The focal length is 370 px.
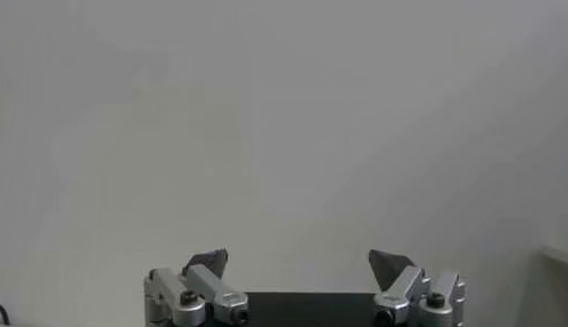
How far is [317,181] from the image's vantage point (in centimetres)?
60.1

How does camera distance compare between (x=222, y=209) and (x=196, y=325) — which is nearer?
(x=196, y=325)

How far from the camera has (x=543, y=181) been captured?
0.59 metres

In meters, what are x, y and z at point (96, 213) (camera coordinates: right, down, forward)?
(-0.312, 0.083, 0.612)

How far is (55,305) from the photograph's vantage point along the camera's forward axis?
2.022 feet

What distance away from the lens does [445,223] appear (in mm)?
600

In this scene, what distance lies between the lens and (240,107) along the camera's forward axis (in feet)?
1.97

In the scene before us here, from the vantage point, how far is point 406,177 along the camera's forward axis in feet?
1.96

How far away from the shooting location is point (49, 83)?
618 millimetres

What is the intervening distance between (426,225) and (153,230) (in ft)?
1.46

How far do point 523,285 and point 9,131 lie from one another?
88.9cm

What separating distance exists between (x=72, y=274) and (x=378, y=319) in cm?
62.0

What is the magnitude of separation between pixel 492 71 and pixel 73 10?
0.69 metres

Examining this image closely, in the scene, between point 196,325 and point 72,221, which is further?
point 72,221

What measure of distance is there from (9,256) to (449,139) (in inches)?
29.53

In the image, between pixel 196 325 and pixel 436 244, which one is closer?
pixel 196 325

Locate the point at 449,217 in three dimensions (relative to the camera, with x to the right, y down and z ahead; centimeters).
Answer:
(26.6, 8.6, 60.0)

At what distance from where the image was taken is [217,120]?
0.60 meters

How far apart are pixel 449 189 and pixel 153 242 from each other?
0.49 meters

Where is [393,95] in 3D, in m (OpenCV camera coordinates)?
(0.173, -0.108, 0.591)

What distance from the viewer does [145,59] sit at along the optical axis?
611 mm
